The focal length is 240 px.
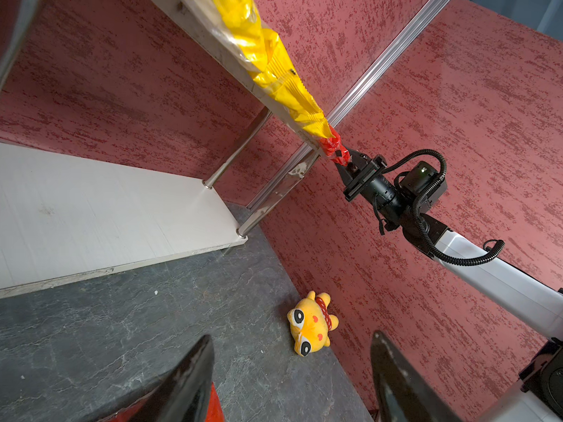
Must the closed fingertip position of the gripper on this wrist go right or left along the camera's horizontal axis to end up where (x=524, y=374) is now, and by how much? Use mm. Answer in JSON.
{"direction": "right", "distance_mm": 321}

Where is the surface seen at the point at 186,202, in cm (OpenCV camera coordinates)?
(-20.4, -1.8, 52.8)

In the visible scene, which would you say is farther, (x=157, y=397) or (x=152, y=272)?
(x=152, y=272)

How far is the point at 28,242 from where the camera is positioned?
0.267 meters

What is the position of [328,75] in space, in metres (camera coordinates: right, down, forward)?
(0.143, -0.376, 0.696)

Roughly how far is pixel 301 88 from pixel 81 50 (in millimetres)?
408

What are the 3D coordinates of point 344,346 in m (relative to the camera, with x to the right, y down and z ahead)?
(0.196, 0.389, 0.723)

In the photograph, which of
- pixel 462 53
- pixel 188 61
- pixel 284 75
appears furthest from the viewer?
pixel 462 53

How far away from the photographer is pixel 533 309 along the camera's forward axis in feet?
0.983

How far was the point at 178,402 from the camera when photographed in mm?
68

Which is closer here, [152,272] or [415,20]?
[152,272]

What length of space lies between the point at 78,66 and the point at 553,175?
0.996 metres

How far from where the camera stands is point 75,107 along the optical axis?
0.438 m

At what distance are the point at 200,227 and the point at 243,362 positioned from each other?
0.842 feet

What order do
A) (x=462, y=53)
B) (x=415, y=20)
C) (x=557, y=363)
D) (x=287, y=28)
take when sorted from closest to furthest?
(x=557, y=363), (x=287, y=28), (x=462, y=53), (x=415, y=20)

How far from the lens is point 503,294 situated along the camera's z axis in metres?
0.325

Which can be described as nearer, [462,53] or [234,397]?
[234,397]

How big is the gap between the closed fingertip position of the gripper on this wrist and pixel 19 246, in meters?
0.320

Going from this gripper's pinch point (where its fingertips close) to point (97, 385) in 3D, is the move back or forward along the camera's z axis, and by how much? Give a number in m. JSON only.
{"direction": "forward", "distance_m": 0.187}

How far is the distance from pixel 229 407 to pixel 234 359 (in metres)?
0.070

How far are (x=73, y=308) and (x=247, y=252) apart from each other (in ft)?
1.383

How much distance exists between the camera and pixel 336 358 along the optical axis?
666mm

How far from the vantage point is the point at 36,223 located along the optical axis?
0.285 metres

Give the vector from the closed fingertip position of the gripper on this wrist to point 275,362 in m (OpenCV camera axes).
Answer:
(-0.015, 0.243, 0.399)

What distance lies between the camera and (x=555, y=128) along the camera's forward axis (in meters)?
0.541

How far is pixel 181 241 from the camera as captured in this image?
1.432 ft

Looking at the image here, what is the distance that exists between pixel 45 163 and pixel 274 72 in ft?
1.212
